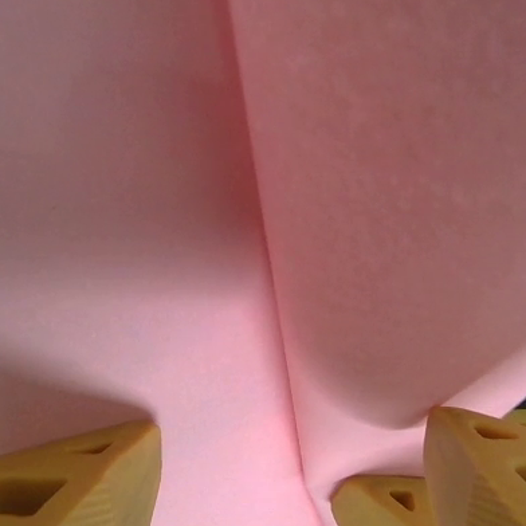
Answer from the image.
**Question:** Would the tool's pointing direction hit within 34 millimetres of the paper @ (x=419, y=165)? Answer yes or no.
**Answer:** No.

